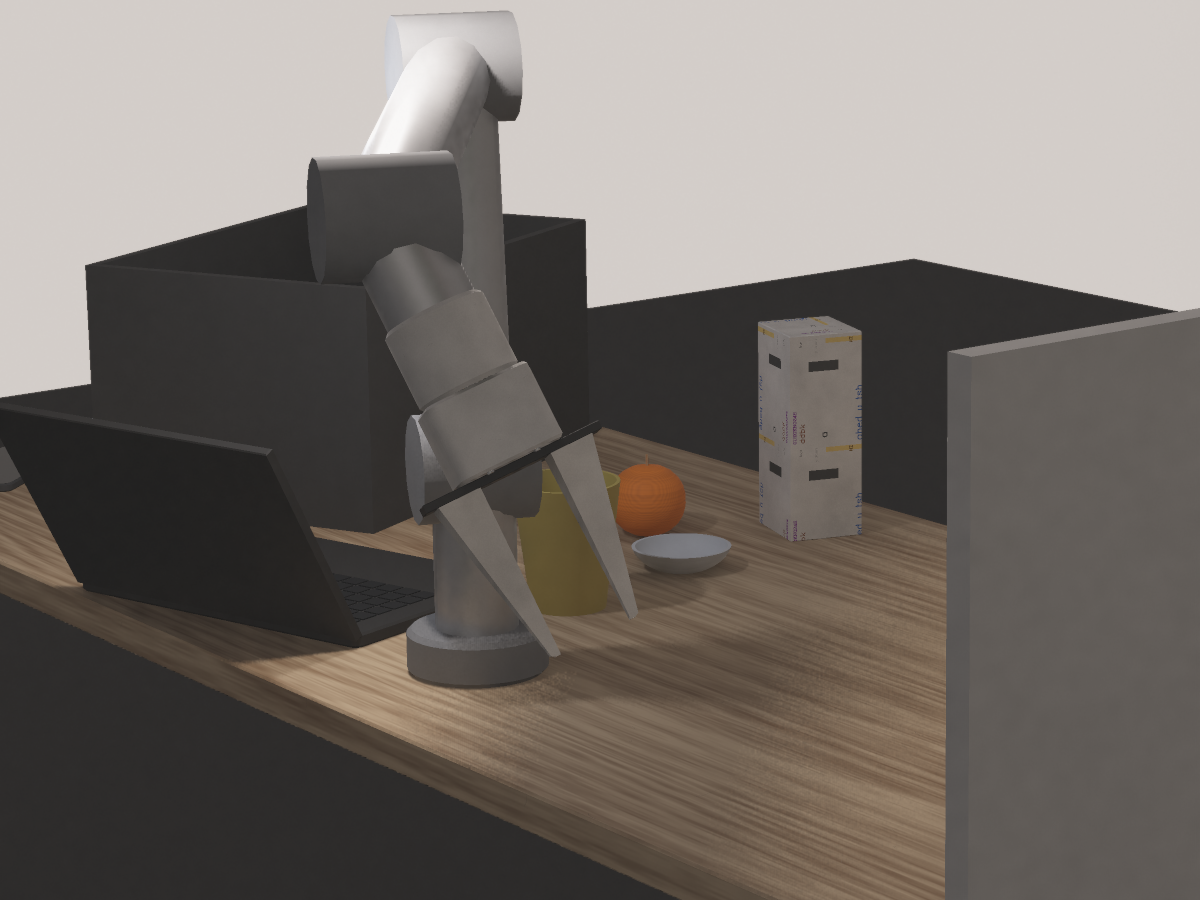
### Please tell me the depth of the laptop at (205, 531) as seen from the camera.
approx. 9 ft

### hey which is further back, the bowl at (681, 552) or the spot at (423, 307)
the bowl at (681, 552)

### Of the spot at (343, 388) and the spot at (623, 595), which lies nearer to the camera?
the spot at (623, 595)

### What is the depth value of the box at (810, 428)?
approx. 10 ft

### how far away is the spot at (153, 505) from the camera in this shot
approx. 9 ft

